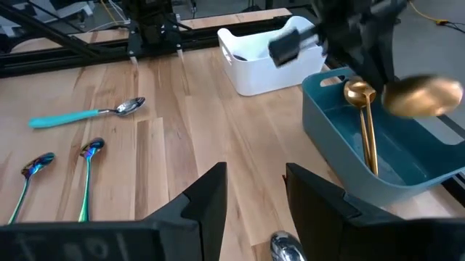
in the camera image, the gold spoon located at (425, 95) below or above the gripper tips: Above
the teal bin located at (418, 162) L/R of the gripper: Right
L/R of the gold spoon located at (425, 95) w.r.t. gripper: Right
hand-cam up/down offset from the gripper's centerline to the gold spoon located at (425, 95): Up: 10 millimeters
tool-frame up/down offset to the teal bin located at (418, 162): Down: 104 millimeters
